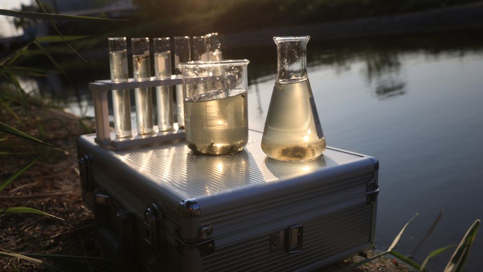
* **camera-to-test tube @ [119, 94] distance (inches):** 37.3
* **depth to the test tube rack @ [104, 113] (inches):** 37.6
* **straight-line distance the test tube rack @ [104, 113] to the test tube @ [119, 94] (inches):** 1.3
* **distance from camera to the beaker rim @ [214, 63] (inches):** 34.3
